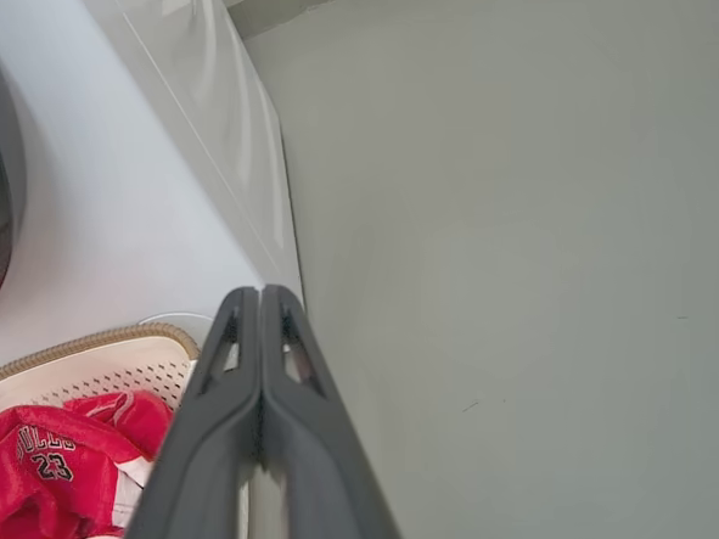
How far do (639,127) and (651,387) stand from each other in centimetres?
33.2

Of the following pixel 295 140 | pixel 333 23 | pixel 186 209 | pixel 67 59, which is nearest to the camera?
pixel 67 59

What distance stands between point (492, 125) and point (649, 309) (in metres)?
0.329

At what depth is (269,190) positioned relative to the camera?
2.282ft

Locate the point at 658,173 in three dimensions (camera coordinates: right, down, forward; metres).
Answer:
(0.308, -0.101, 0.690)

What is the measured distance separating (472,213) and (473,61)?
12.44 inches

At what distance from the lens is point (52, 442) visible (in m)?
0.497

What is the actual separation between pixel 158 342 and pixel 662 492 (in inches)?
16.71

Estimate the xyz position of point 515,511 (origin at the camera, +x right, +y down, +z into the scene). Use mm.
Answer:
(121, 194, 508)

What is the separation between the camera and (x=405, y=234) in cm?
73.8

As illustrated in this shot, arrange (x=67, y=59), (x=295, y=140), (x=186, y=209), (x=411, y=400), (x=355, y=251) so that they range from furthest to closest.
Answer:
1. (x=295, y=140)
2. (x=355, y=251)
3. (x=411, y=400)
4. (x=186, y=209)
5. (x=67, y=59)

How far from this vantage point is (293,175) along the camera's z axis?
875 mm

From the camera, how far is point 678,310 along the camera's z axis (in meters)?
0.585

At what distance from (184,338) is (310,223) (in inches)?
12.74

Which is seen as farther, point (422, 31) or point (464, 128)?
point (422, 31)

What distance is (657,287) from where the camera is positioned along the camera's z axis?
0.605 meters

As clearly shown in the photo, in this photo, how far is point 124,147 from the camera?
0.417 metres

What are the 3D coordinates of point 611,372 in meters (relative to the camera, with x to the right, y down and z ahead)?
(0.212, 0.090, 0.563)

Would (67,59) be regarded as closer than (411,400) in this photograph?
Yes

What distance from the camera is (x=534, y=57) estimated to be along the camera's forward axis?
88.5 cm

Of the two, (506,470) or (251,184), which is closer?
(506,470)

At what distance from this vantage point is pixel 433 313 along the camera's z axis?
2.146ft

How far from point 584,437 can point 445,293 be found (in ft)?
0.641
